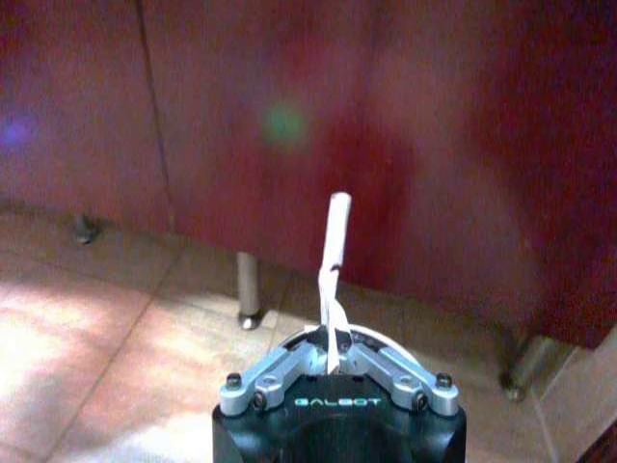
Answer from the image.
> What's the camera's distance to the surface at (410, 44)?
15.1 inches
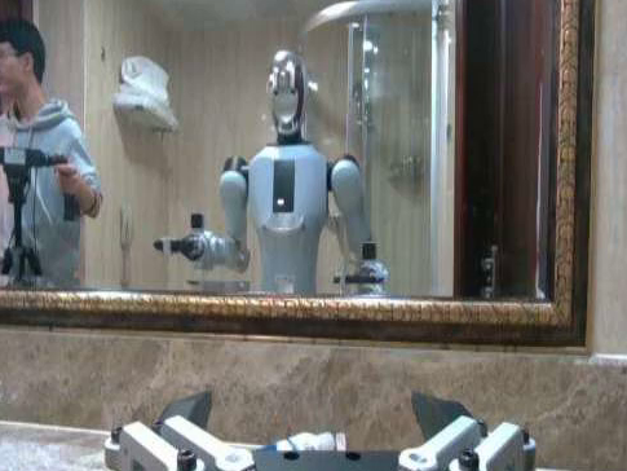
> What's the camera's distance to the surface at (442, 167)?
86.1 inches
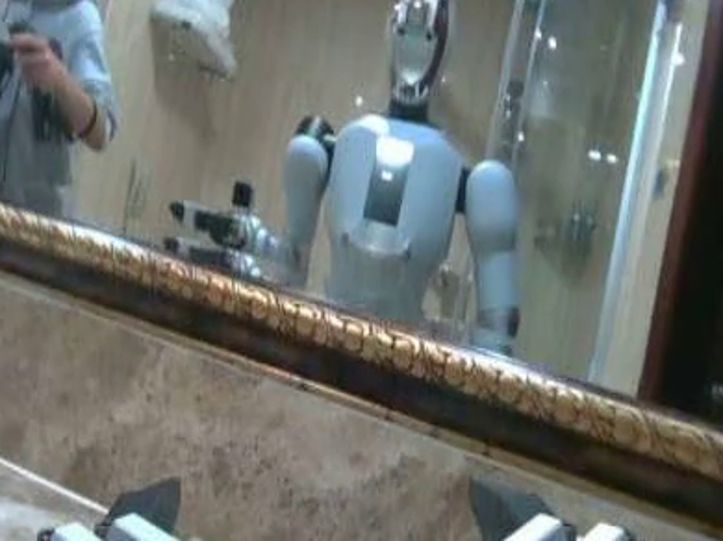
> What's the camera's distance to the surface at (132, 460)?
19.7 inches
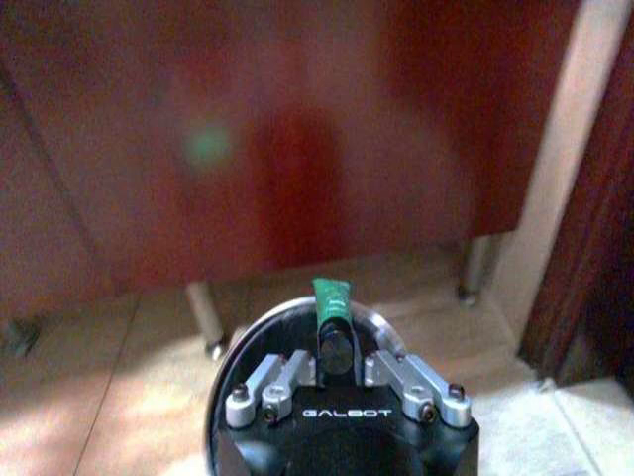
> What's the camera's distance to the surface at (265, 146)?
18.9 inches
